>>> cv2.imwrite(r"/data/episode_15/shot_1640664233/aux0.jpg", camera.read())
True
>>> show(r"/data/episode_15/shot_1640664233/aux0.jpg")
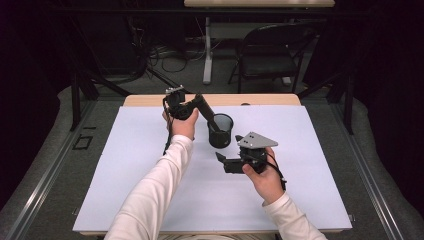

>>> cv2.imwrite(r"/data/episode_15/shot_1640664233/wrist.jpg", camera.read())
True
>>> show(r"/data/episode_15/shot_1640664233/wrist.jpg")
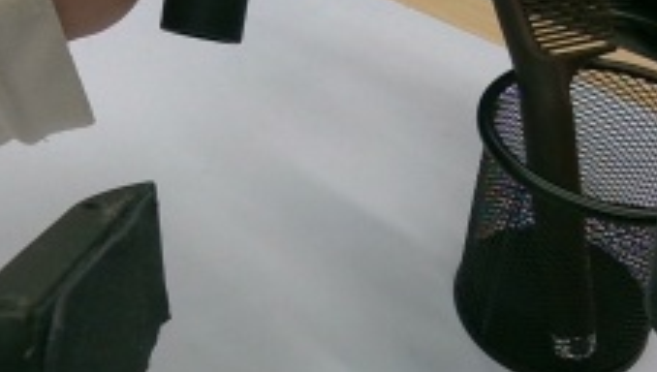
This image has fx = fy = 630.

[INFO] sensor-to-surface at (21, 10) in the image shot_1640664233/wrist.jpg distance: 139 mm
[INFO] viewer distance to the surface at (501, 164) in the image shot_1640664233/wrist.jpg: 200 mm
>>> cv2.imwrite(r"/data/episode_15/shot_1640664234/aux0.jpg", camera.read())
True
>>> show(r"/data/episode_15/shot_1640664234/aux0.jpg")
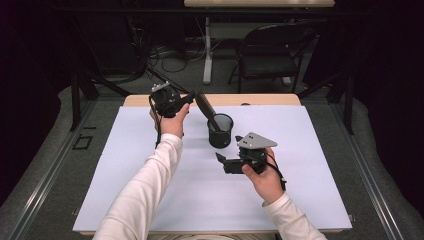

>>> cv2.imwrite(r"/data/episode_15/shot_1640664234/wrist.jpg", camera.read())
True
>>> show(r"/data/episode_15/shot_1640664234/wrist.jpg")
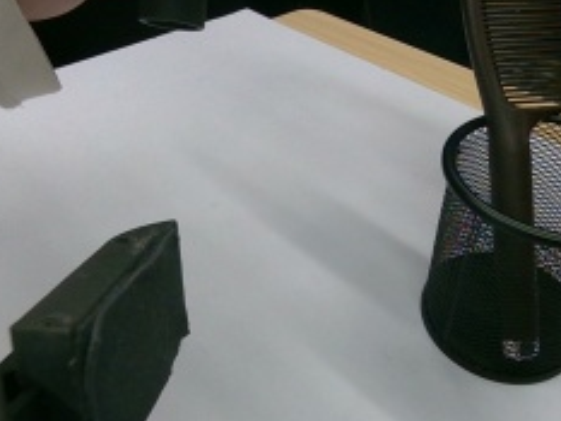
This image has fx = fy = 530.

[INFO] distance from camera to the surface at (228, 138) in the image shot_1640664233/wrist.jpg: 366 mm
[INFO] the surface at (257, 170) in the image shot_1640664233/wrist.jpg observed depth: 345 mm
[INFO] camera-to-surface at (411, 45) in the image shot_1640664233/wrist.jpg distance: 444 mm
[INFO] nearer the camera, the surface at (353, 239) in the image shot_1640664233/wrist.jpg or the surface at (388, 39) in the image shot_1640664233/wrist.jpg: The surface at (353, 239) in the image shot_1640664233/wrist.jpg
